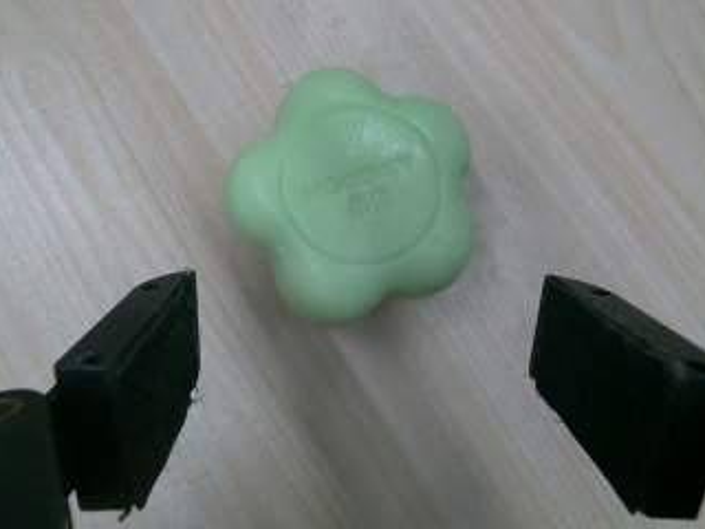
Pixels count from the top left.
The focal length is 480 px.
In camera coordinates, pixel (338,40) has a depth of 6 inches.
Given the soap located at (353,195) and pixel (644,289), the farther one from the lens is pixel (644,289).
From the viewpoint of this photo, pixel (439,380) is 6 inches away.
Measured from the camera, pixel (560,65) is 6 inches away.
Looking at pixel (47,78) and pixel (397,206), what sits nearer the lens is pixel (397,206).
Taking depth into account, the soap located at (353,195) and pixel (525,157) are 3 inches apart.
